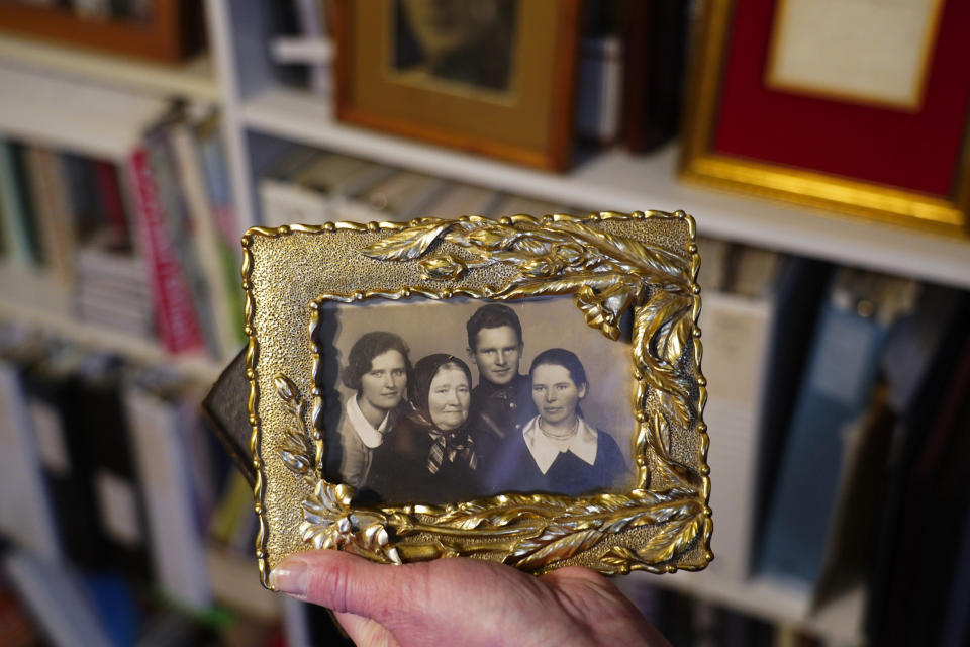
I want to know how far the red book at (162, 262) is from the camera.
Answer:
about 4.8 ft
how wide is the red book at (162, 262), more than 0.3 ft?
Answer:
nope
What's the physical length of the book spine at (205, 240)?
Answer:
about 0.8 ft
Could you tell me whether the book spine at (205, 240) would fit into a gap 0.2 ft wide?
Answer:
yep
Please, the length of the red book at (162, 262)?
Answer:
about 0.7 ft
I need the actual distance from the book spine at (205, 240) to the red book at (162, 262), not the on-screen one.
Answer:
about 0.2 ft
